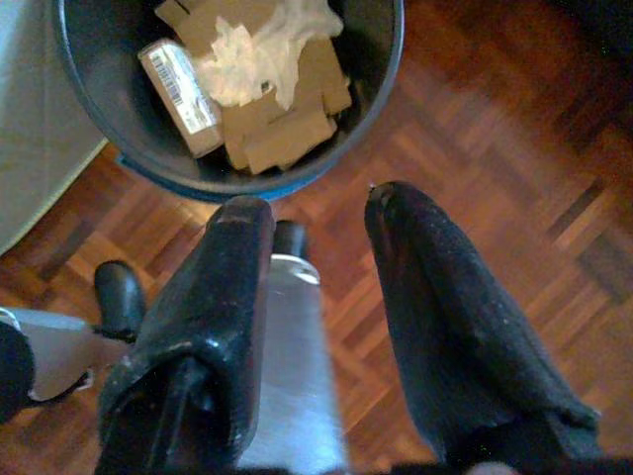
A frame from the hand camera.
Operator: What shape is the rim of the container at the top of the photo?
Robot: The rim is round.
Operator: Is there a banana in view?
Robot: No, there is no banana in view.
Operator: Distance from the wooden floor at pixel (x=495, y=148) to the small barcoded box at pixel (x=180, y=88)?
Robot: around 49.5 cm
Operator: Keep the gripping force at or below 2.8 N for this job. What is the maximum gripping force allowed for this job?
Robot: 2.8 N
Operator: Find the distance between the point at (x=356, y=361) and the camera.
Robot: around 68.3 cm
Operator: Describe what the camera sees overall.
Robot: The camera looks down past two dark gripper fingers at a round, dark container holding pieces of cardboard, a small box with a barcode and some crumpled pale material. Below is a reddish-brown wooden floor, with silver and black metal parts near the lower left and a pale surface at the left edge.
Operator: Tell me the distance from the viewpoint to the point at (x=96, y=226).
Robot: around 65.3 cm
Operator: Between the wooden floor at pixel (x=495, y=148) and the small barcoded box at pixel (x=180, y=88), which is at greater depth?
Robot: the wooden floor
